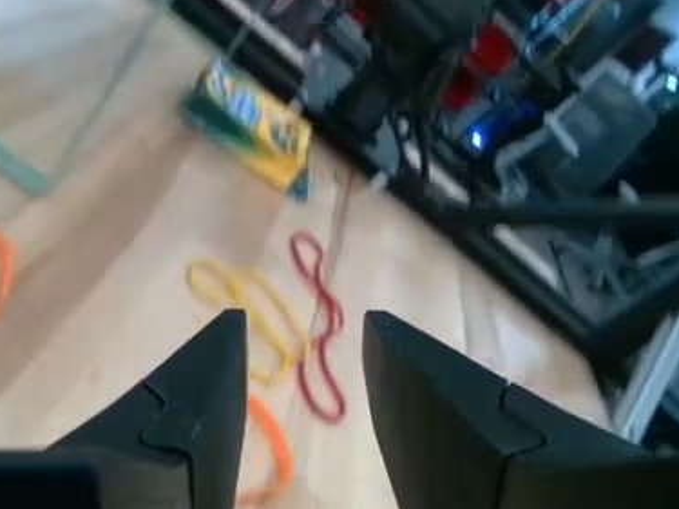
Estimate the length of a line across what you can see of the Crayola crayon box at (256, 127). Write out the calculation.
True size: about 10.1 cm
Endpoints: (196, 84), (307, 165)
Size in pixels = sqrt((307 - 196)^2 + (165 - 84)^2) = 137 px
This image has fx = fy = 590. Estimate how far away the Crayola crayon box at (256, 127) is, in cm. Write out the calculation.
Depth = focal length * true size / size in pixels = 590 * 10.1 / 137 = 43.5 cm
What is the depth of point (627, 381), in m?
0.607
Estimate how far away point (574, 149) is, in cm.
294.9
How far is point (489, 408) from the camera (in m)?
0.067
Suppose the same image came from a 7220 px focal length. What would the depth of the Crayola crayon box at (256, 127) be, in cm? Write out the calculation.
Depth = focal length * true size / size in pixels = 7220 * 10.1 / 137 = 532.3 cm
